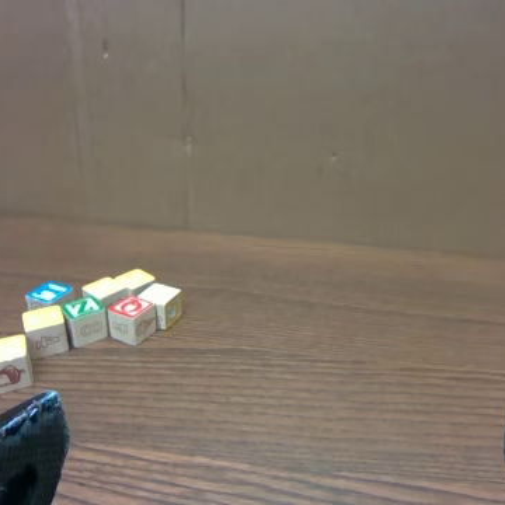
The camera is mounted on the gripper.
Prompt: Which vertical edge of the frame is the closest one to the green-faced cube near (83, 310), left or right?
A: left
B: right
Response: A

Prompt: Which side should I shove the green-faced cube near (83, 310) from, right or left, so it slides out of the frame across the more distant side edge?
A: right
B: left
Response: B

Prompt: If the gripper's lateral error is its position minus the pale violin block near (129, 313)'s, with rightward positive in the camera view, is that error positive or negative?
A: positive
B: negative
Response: A

